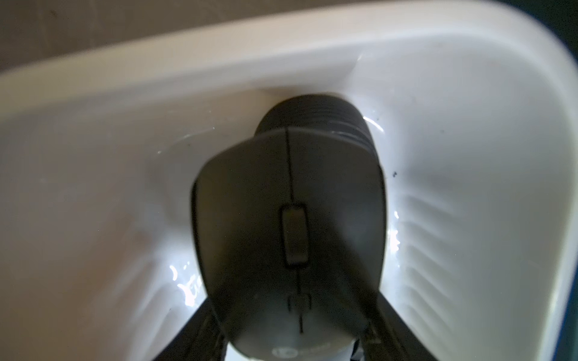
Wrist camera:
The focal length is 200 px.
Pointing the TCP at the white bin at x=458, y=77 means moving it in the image up.
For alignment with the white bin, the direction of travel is right.
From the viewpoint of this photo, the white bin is 5.0 centimeters away.
